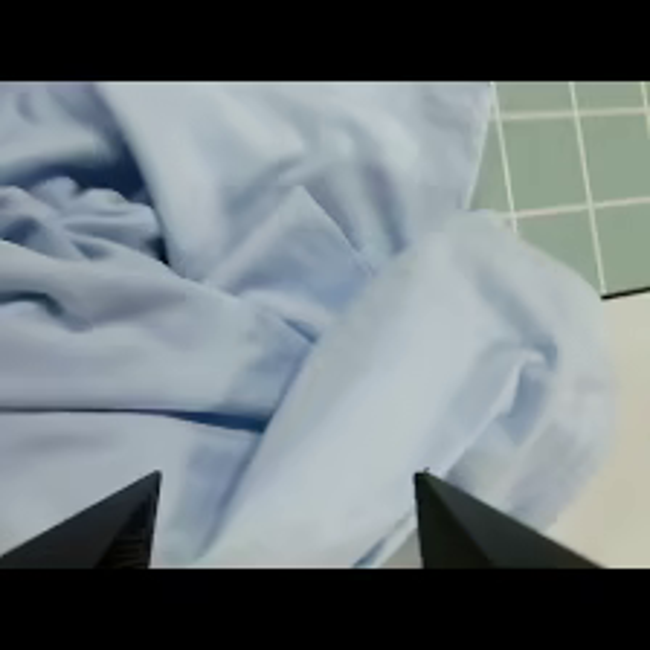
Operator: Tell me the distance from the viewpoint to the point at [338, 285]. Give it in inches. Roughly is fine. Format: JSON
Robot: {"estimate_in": 12}
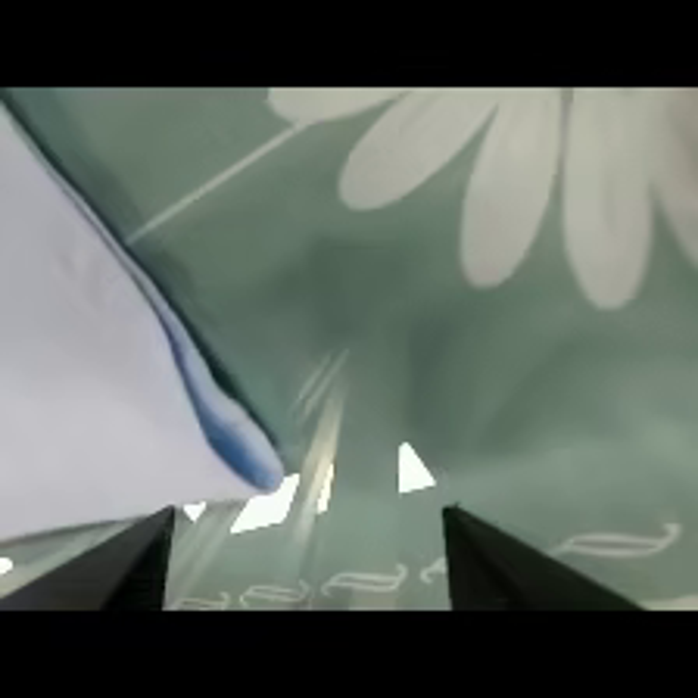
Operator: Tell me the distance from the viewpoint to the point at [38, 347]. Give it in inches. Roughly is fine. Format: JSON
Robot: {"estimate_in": 8}
